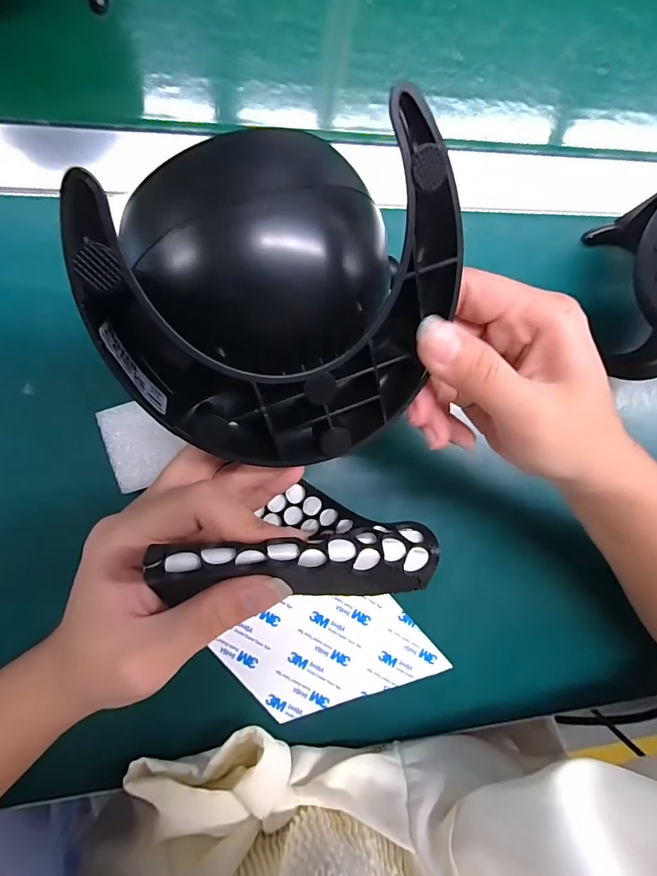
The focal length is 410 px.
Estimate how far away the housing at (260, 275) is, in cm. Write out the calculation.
Edges: (75, 305), (460, 204)
Physical size ≈ 15.0 cm
Apparent size = √((460 - 75)² + (305 - 204)²) = 398 px
Depth = focal length × physical size / apparent size = 410 × 15.0 / 398 = 15.5 cm
